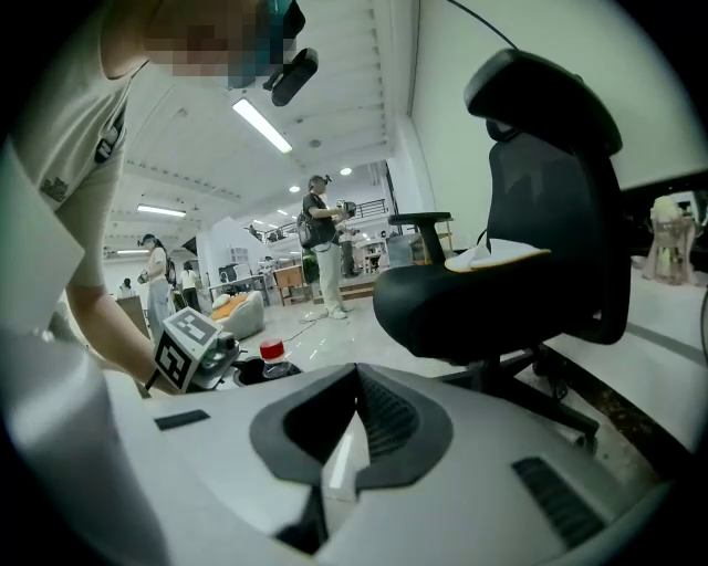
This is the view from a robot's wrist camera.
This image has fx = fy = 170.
the spot at pixel <459, 177> depth from viewpoint	123 centimetres
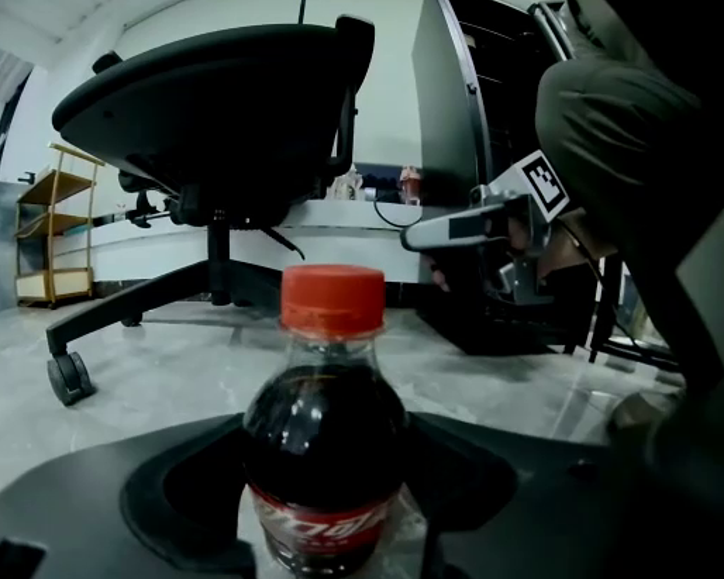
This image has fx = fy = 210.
the spot at pixel <140, 333> depth from viewpoint	34 centimetres
